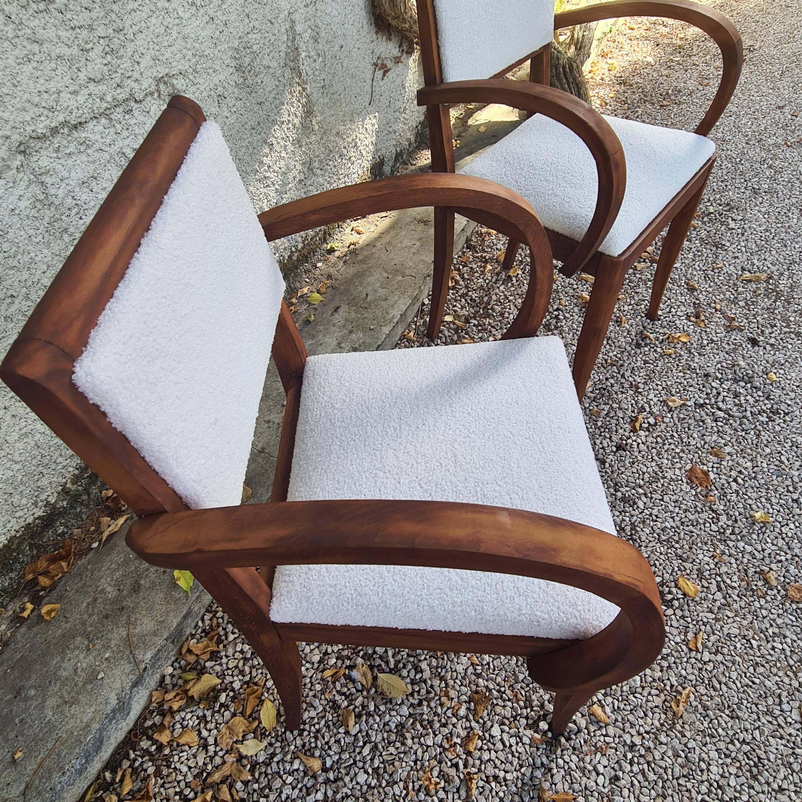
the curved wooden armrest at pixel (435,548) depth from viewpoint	662mm
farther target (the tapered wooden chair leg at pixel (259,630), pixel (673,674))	pixel (673,674)
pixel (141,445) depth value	664mm
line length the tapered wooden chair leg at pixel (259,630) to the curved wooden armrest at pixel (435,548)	333mm
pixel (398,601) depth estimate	827mm
